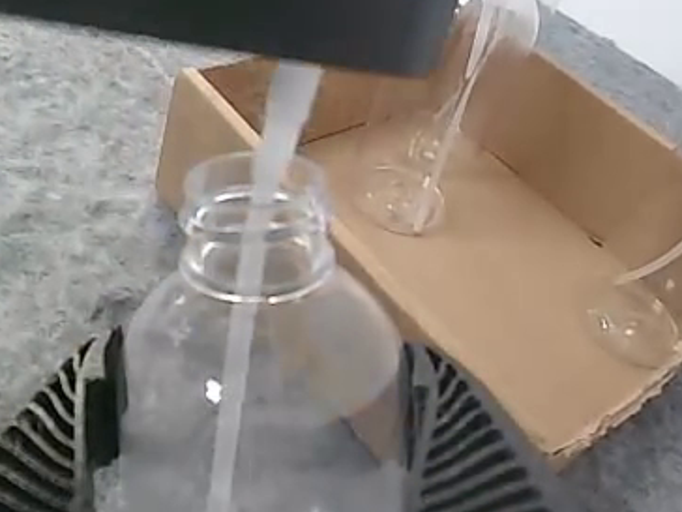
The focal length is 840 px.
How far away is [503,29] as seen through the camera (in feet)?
1.098

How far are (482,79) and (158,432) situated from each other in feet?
0.875

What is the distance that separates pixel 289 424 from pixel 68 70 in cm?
29.9

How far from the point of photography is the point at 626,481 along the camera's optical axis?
317 mm

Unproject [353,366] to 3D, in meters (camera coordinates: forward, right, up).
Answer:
(0.119, 0.002, -0.015)

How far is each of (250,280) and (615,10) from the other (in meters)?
0.530

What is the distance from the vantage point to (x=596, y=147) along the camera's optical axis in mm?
383

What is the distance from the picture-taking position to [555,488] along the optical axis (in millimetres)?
97

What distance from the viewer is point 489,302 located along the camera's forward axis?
14.48 inches

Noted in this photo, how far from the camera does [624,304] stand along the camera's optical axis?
375 mm

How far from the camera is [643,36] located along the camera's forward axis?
0.571m

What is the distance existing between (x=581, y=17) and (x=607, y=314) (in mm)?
298

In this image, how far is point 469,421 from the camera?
4.28 inches

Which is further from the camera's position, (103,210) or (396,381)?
(103,210)

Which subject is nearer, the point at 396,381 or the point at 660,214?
the point at 396,381

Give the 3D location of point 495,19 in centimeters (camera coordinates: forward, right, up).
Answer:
(33.0, 6.1, 9.3)

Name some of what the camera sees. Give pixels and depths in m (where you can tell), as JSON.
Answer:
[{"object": "open bottle", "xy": [242, 488], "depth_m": 0.121}, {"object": "dip tube", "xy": [280, 143]}]
